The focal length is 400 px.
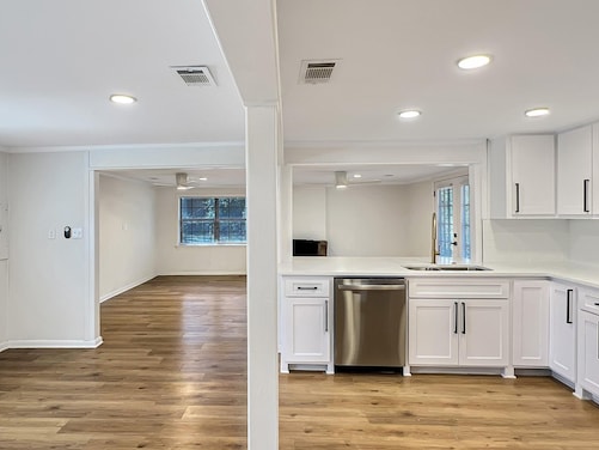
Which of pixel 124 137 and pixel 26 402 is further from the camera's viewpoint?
pixel 124 137

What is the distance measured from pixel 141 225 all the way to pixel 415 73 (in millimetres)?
7409

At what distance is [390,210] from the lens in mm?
9051

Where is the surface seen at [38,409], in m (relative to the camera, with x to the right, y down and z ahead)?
(-1.94, 1.37, 2.78)

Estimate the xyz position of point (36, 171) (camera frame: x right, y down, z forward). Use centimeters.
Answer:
(-288, -58, 412)

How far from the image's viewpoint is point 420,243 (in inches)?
330

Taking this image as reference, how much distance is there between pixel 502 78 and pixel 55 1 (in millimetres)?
2191

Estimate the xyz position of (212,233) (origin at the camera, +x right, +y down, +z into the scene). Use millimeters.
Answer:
(-2184, 226, 9691)

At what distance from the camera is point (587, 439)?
2.64 m

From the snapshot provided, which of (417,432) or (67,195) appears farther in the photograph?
(67,195)

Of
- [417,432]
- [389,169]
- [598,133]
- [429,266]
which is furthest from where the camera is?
[389,169]

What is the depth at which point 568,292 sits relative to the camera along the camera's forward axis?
11.0ft

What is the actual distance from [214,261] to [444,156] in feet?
22.0

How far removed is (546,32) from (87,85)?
2302 millimetres

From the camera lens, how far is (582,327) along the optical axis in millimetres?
3202

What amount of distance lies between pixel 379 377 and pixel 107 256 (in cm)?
521

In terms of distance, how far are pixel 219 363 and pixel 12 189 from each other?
2.94m

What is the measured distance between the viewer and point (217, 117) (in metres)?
3.07

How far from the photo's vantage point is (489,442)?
8.40 ft

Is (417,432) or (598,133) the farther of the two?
(598,133)

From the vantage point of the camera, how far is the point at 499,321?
3.62 metres

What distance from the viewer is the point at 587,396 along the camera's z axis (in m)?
3.26

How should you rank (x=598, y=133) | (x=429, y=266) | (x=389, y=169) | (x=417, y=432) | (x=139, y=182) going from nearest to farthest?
(x=417, y=432) → (x=598, y=133) → (x=429, y=266) → (x=389, y=169) → (x=139, y=182)
